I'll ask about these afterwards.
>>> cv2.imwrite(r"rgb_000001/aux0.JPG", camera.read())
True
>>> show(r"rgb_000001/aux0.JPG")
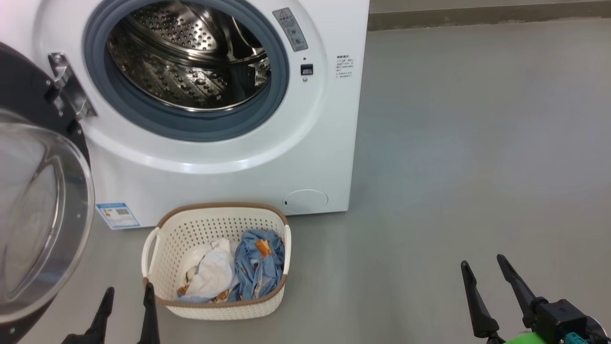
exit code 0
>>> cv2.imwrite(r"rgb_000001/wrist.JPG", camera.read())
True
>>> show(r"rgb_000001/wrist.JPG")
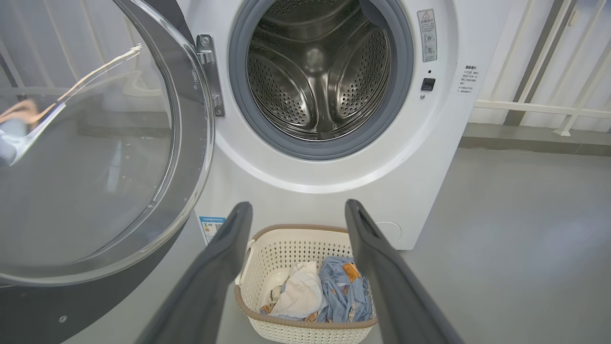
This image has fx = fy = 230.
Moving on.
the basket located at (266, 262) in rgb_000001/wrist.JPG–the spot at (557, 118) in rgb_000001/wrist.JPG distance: 1811 millimetres.
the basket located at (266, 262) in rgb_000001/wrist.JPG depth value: 564 millimetres.
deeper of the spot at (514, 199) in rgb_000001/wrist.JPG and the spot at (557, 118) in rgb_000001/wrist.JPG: The spot at (557, 118) in rgb_000001/wrist.JPG.
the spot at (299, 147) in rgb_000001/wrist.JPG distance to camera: 495 millimetres.
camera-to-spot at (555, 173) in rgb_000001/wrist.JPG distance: 1052 millimetres.
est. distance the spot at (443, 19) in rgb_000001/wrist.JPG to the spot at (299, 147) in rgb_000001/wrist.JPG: 327 millimetres.
